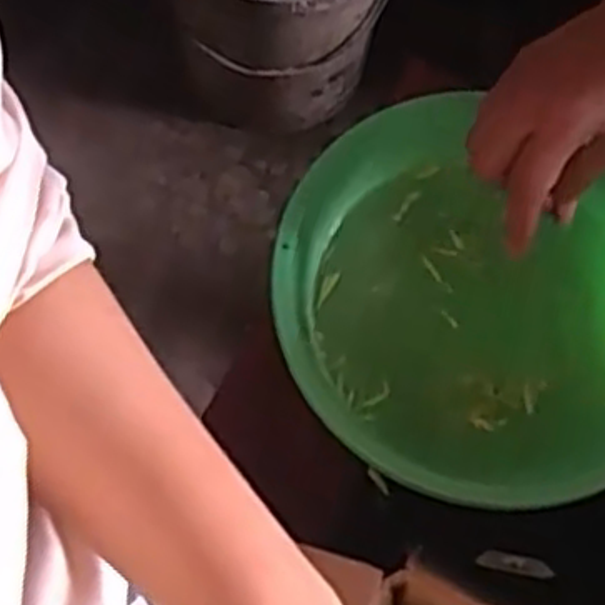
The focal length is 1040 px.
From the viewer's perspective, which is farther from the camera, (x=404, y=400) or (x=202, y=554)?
(x=404, y=400)

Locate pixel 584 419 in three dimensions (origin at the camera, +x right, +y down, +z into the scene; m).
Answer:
(0.153, 0.063, 0.568)

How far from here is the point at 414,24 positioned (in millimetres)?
1650

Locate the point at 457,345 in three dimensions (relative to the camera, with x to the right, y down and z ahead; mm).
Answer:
(89, 25, 598)

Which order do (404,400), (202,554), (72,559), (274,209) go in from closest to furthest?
(202,554), (72,559), (404,400), (274,209)

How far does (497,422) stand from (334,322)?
107 mm

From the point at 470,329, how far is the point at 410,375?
44 mm

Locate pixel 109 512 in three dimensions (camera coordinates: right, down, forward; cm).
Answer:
(-6.2, 6.7, 34.3)

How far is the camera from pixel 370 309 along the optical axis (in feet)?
1.99

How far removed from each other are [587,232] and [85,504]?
0.36 metres

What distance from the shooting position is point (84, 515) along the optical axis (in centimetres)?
35.2

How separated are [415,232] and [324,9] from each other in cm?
58.3

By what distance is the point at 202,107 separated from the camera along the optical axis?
1.41 m

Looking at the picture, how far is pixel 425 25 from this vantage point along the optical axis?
64.69 inches

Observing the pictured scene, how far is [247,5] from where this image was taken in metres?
1.13

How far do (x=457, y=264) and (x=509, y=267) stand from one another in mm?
30

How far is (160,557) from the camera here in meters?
0.33

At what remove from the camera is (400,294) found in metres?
0.61

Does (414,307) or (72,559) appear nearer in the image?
(72,559)

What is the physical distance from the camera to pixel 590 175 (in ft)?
1.72

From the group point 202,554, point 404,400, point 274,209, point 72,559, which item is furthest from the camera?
point 274,209

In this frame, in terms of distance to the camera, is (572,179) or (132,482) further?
(572,179)

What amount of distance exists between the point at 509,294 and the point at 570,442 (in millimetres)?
94
